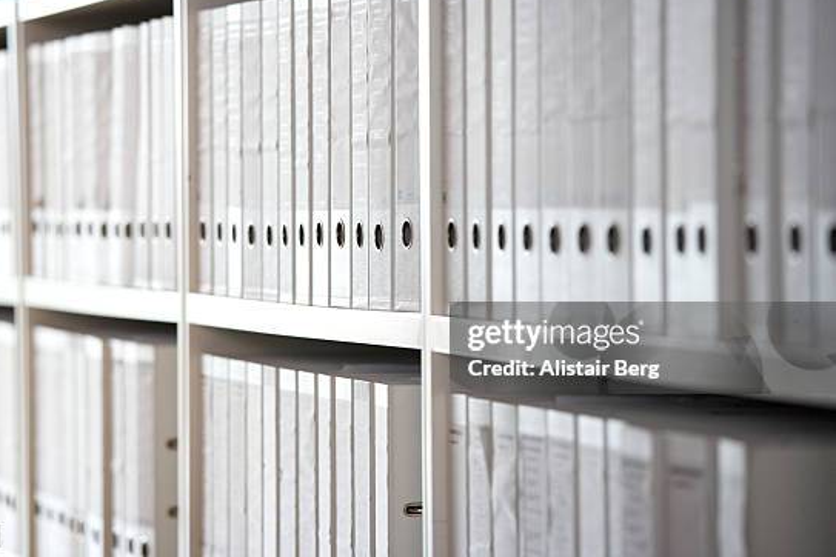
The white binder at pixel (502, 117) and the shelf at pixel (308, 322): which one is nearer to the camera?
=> the white binder
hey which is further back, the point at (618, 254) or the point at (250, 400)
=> the point at (250, 400)
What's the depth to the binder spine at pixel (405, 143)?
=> 1.90 metres
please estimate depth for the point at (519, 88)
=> 1.74 metres
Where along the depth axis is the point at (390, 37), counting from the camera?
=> 1.90 metres
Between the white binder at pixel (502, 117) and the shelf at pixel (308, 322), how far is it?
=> 0.37 metres
